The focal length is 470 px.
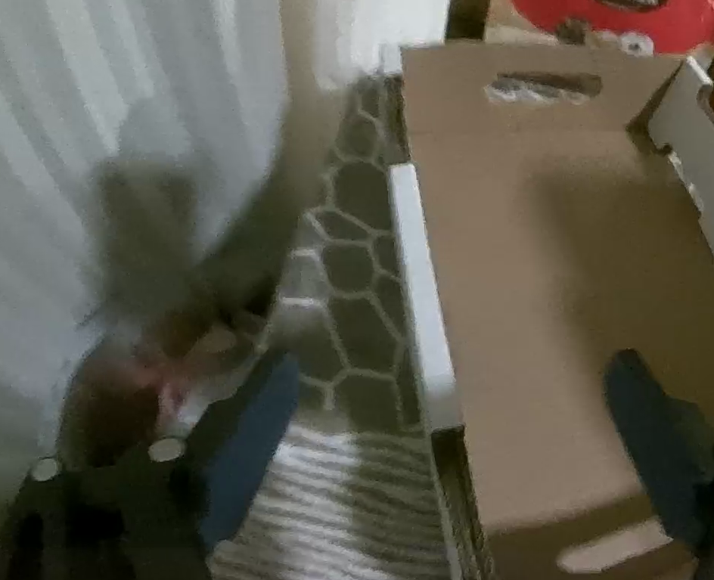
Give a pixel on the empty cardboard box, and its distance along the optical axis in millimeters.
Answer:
(570, 274), 189 millimeters

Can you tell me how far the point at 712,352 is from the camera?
0.163m

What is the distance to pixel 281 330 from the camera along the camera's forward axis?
194 millimetres

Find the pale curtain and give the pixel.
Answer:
[41, 123]

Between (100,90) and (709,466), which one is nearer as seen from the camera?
(709,466)

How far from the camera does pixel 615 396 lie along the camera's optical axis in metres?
0.099

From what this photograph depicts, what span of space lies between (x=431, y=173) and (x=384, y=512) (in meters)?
0.157

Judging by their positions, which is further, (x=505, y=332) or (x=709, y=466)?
(x=505, y=332)

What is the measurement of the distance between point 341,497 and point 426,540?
0.036 m

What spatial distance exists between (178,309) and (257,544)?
1.019 ft

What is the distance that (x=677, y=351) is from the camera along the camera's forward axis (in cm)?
16.7

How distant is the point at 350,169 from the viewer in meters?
0.219

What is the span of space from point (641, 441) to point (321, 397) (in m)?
0.125

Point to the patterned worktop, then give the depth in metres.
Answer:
(343,229), 0.209 metres

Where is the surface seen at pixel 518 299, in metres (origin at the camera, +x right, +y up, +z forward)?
(0.068, -0.006, 0.187)

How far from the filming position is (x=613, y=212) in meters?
0.197

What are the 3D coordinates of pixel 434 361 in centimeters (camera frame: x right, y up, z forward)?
(2.2, -2.2, 13.3)

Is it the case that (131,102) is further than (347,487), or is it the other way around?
(131,102)

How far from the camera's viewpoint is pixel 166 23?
207 millimetres

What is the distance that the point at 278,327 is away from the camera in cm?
19.5
